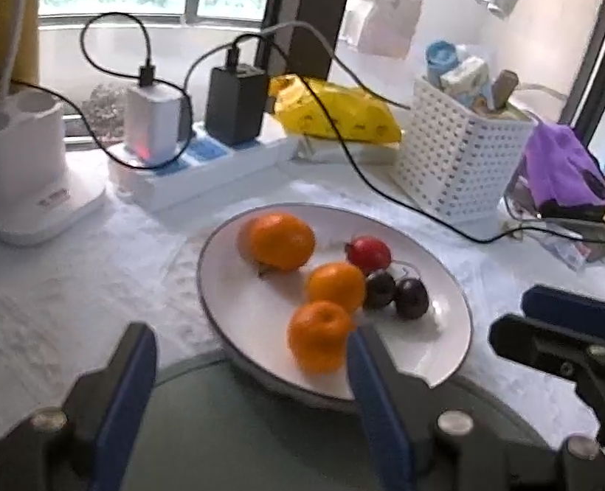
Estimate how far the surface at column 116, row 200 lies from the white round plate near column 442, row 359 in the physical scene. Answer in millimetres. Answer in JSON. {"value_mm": 267}
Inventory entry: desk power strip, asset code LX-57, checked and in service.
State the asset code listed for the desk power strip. The asset code listed for the desk power strip is LX-57.
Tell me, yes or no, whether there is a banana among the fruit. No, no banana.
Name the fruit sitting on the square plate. The plate is round; it holds orange citrus fruits, a small red fruit and dark round fruits.
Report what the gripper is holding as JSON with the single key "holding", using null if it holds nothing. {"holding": null}
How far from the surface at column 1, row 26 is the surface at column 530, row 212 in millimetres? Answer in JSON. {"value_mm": 548}
